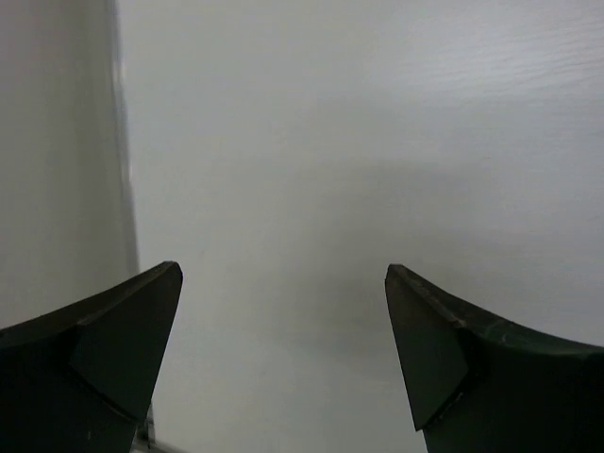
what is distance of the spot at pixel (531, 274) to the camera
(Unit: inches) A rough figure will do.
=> ~10 in
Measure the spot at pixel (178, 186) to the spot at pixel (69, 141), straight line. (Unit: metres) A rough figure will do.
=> ~0.15 m
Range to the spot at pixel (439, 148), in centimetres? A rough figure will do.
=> ~27 cm
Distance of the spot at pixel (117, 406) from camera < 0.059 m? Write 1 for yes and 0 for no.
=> 0
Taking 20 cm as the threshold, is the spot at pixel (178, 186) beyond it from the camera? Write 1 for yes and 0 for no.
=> 1
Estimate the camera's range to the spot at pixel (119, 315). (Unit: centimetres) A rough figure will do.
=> ~10 cm
